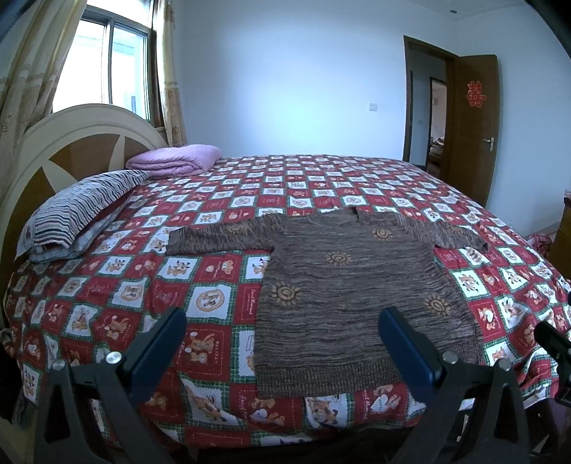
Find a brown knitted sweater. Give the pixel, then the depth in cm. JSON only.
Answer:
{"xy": [346, 287], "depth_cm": 38.4}

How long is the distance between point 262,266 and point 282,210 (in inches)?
11.42

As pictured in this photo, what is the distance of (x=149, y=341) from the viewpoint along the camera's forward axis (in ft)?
0.234

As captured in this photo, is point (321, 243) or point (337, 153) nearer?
point (321, 243)

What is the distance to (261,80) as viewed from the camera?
194.7 cm

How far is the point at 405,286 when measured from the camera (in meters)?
0.377

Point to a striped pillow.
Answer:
[80,209]

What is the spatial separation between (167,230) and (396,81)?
267.3 centimetres

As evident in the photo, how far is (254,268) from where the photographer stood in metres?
0.438

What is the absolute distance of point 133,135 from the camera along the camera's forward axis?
114.5 centimetres

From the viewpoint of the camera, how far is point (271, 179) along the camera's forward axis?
993 mm

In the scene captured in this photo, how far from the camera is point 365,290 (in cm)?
37.6

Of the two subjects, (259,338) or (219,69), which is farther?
(219,69)

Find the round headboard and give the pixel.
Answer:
(62, 148)

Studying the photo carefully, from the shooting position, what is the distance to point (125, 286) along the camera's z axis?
0.367 metres

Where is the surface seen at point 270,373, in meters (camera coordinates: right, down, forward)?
(-0.019, 0.183, 0.257)

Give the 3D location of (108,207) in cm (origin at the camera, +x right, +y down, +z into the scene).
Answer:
(-59.4, -9.1, 60.1)

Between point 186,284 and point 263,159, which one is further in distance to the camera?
point 263,159

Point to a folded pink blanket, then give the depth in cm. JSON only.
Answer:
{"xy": [174, 162], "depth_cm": 109.3}

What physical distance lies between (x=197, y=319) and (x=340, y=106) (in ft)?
7.888

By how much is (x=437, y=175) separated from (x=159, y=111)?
4.235 metres
